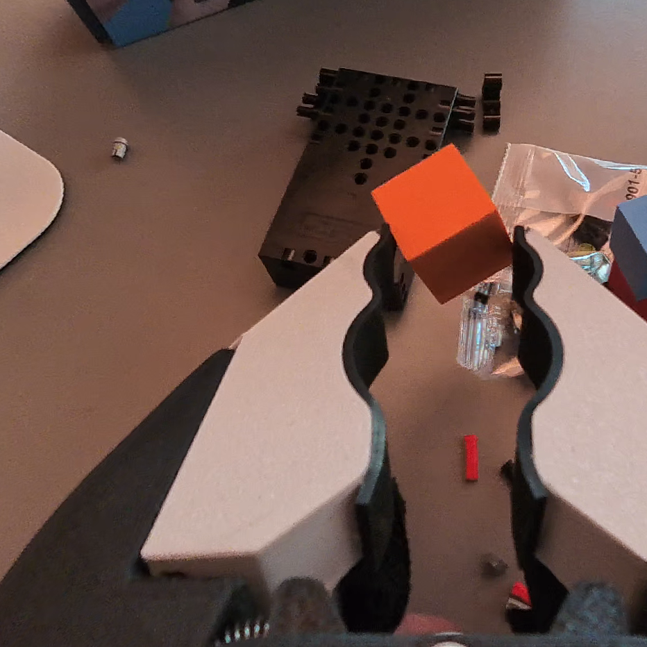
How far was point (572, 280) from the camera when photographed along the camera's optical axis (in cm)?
10.2

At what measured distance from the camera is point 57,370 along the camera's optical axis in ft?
0.828

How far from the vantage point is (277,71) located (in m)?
0.299

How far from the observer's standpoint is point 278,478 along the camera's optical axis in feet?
0.250

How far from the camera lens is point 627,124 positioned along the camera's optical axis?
0.799 feet

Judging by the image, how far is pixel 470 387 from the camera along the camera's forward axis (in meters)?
0.212

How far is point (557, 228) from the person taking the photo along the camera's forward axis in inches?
8.86

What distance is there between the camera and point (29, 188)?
29.1 cm

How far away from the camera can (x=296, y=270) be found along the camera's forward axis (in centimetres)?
22.8

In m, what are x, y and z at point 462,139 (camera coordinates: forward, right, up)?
(0.259, 0.070, 0.091)
